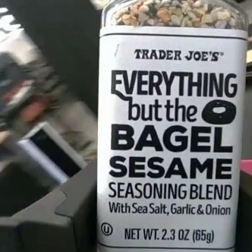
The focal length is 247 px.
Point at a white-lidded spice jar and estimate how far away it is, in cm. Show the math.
Location: (170, 122)
Edges: (98, 121), (242, 123)
Apparent size = √((242 - 98)² + (123 - 121)²) = 144 px
Actual size ≈ 4.0 cm
Distance from the camera = focal length × actual size / apparent size = 247 × 4.0 / 144 = 6.9 cm
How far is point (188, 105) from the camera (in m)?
0.066
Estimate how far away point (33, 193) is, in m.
2.578
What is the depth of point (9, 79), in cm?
300.1
